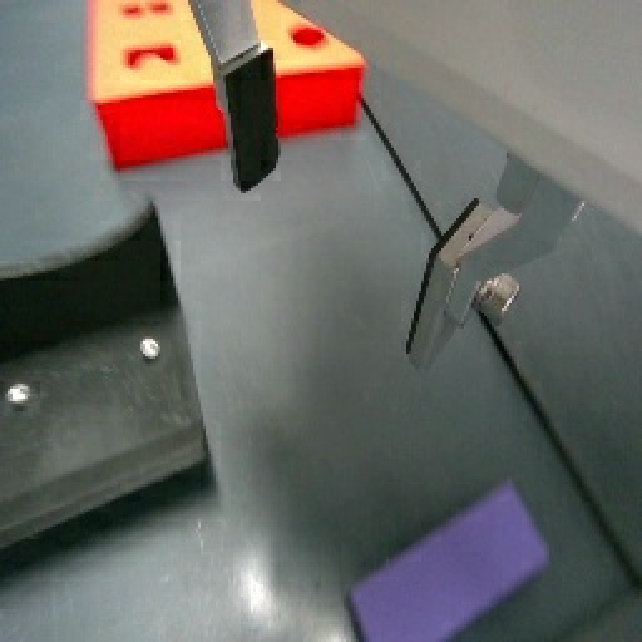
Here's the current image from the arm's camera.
Depth-wise, of pixel (565,532) and pixel (430,618), the nearer is pixel (430,618).
Comparing pixel (33,563) and pixel (189,161), the more distant object is pixel (189,161).
With pixel (339,329) set to zero depth, pixel (394,239) sits at 0.043 metres.
The distance between the lens and pixel (593,327) is 0.239 metres.
